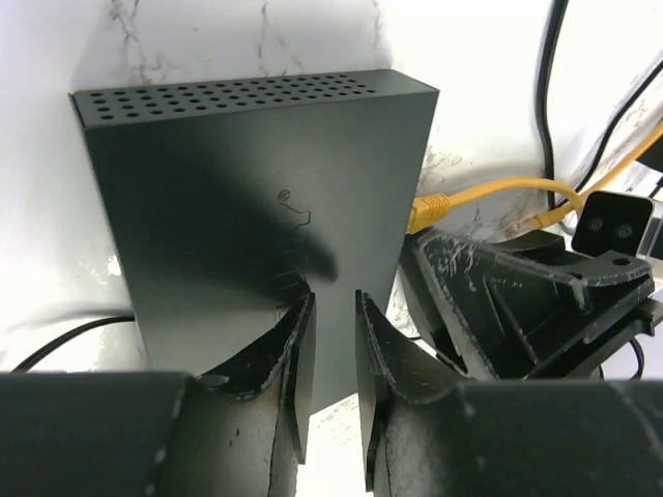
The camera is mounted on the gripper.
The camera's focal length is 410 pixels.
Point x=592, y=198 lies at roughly 10 inches from the camera.
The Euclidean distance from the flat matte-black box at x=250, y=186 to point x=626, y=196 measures 9 inches.
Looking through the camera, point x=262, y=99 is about 4 inches away.
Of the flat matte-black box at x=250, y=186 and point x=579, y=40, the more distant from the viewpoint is point x=579, y=40.
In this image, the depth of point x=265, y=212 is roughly 5 inches.
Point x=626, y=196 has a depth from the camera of 9 inches.
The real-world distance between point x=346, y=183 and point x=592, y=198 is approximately 8 inches.
